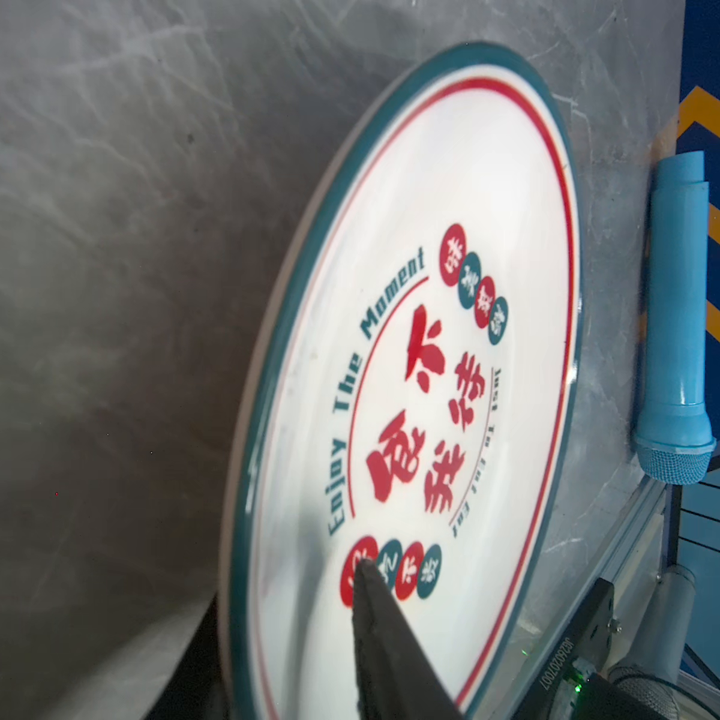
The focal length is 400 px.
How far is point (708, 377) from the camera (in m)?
0.411
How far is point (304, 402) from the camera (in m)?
0.089
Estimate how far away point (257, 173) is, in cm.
10.0
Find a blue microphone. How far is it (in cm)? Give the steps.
Position in the image: (674, 324)
Endpoints: (667, 157), (676, 484)
Size in the image = √((676 - 667)² + (484 - 157)²) = 327 px
Actual size ≈ 23.3 cm
Depth = focal length · actual size / size in the image = 400 · 23.3 / 327 = 28.5 cm
